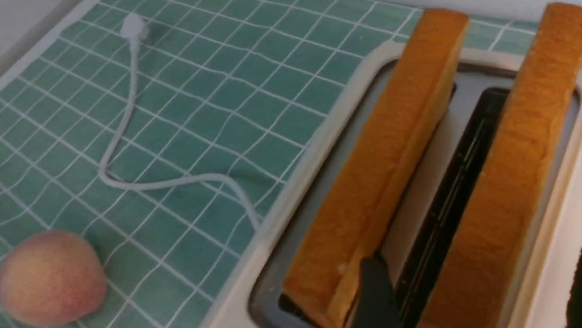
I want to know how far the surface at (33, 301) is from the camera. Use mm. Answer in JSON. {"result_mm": 375}
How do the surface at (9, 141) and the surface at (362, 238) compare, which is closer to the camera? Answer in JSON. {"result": "surface at (362, 238)"}
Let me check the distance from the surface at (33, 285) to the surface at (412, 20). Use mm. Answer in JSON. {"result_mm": 443}
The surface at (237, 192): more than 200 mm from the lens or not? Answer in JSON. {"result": true}
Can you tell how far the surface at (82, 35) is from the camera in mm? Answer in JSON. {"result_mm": 752}
